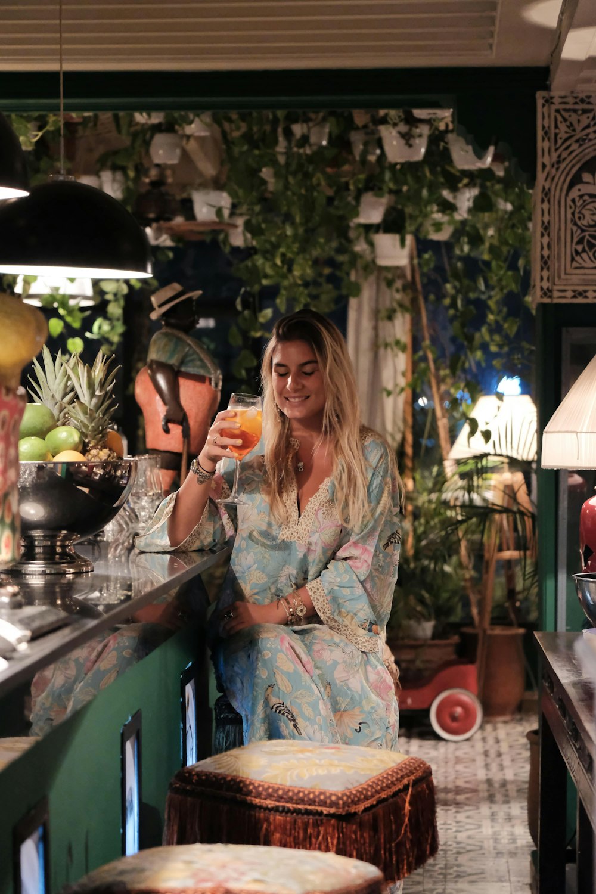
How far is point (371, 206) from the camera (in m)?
6.020
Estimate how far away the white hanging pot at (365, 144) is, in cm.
539.8
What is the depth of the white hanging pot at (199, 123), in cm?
528.5
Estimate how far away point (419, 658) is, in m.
5.977
